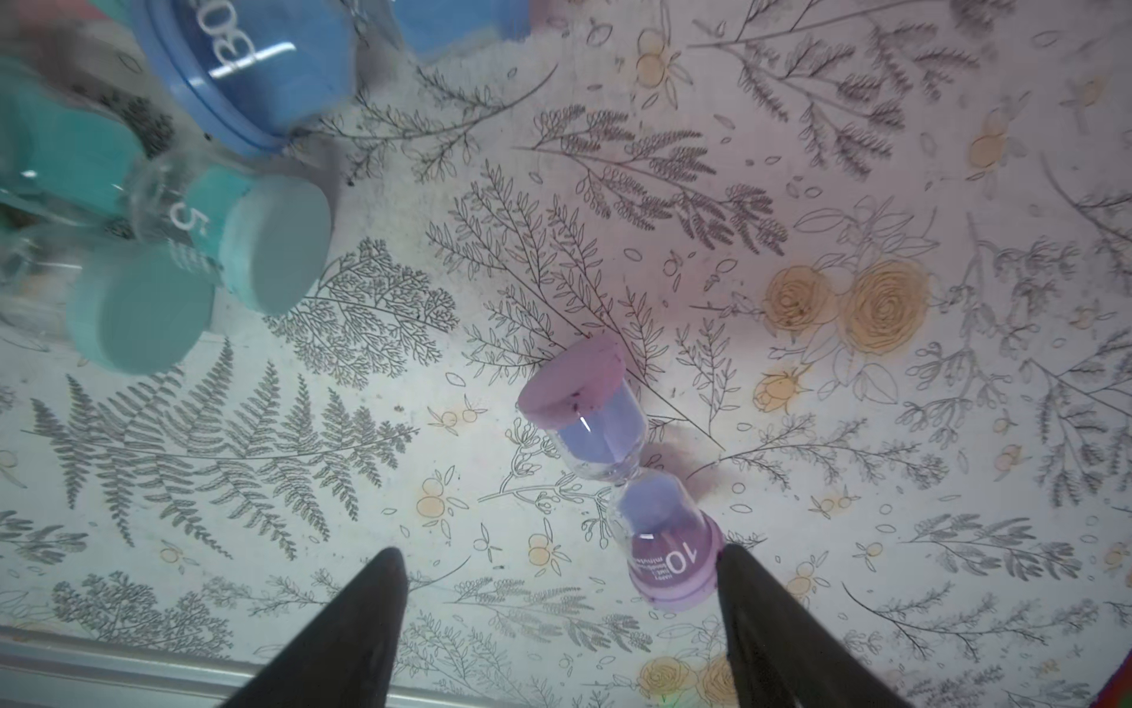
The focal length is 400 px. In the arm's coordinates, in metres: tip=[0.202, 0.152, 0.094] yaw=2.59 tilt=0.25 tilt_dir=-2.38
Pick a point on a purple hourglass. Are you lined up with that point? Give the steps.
Purple hourglass: pixel (575, 399)
Where the gripper would land: (551, 446)
Offset right in the image ≈ 0.007 m
Offset up in the image ≈ 0.024 m
Image right, in the arm's axes = (cos(yaw), sin(yaw)) = (cos(2.59), sin(2.59)) = (-0.852, 0.524)
Image up, in the arm's axes = (-sin(yaw), cos(yaw)) = (-0.524, -0.852)
Move = offset right × image right + offset up × image up = 0.007 × (-0.852, 0.524) + 0.024 × (-0.524, -0.852) = (-0.019, -0.017) m
New position = tip + move = (0.202, 0.152) + (-0.019, -0.017) = (0.183, 0.135) m
Distance to move = √((-0.019)² + (-0.017)²) = 0.025 m
Lined up (within 0.02 m)? 0.025 ≥ 0.02, so no
